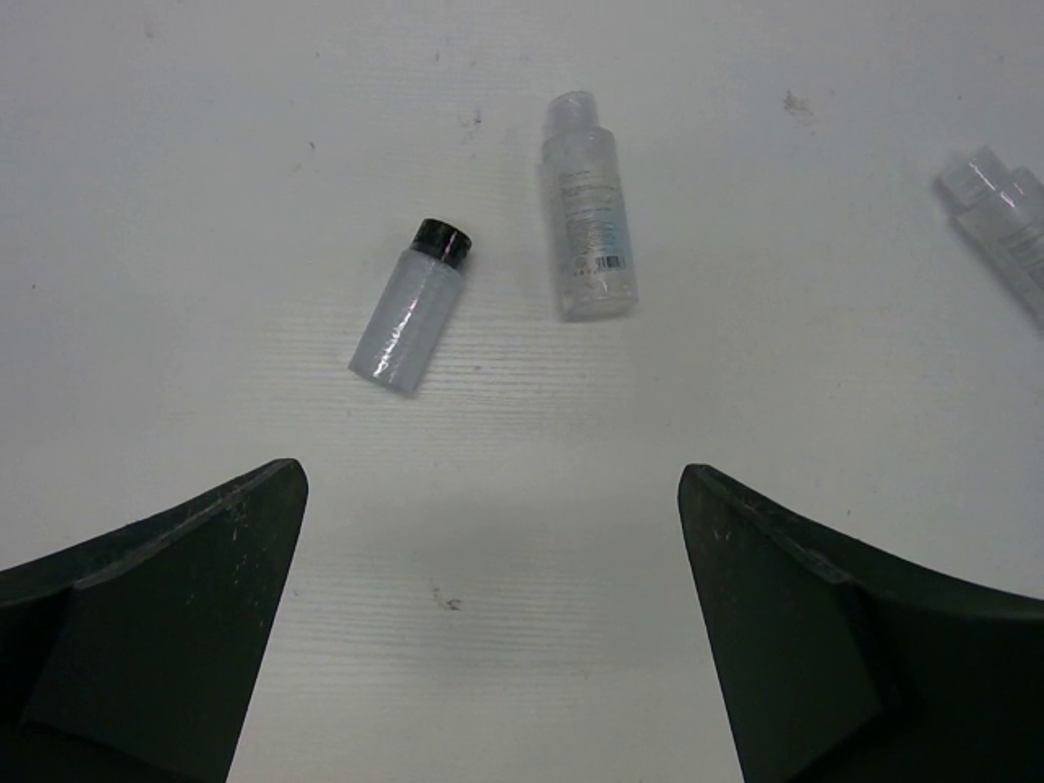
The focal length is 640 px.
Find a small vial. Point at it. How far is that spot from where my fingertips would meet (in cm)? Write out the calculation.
Where the fingertips would meet: pixel (492, 474), depth ~ 14.9 cm
Small vial: pixel (408, 322), depth ~ 32.5 cm
Forward = object depth - fingertip depth = 32.5 - 14.9 = 17.6 cm
Right of the fingertips ~ -4.9 cm
Down from the fingertips ~ -5.8 cm
Distance = sqrt(forward**2 + right**2 + down**2) = sqrt(17.6**2 + (-4.9)**2 + (-5.8)**2) = 19.2 cm
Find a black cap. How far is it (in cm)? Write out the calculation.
Position in the image: (436, 240)
Edges: (417, 231), (466, 253)
Size in pixels = sqrt((466 - 417)**2 + (253 - 231)**2) = 54 px
True size ~ 2.8 cm
Distance from the camera = focal length * true size / size in pixels = 640 * 2.8 / 54 = 33.2 cm
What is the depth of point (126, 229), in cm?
34.7
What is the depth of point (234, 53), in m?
0.359
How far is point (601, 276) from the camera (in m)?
0.327
